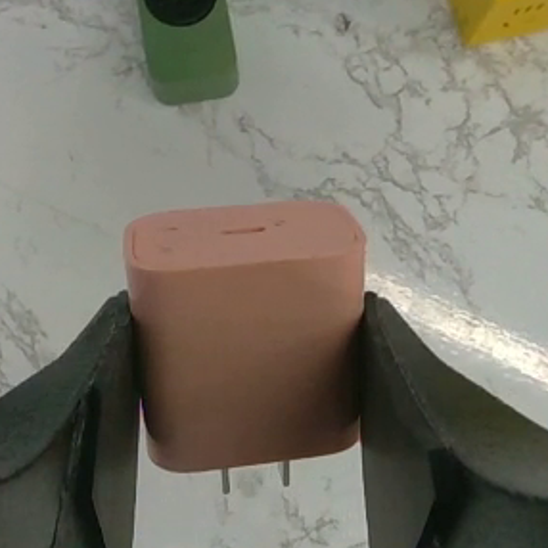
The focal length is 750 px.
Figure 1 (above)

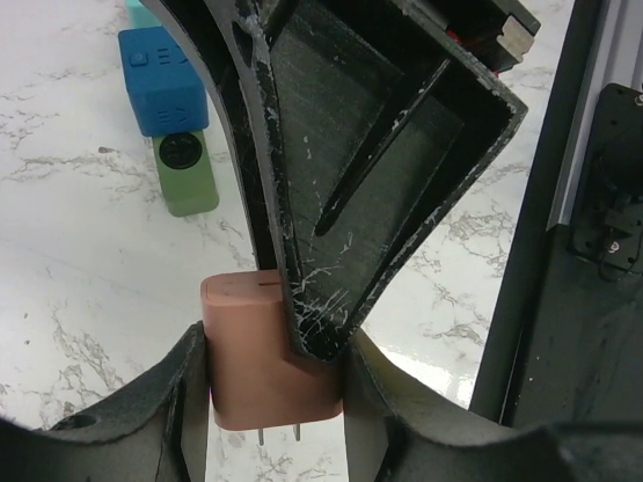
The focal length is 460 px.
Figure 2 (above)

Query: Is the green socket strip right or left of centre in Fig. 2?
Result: Left.
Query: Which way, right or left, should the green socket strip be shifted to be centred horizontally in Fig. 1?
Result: Right.
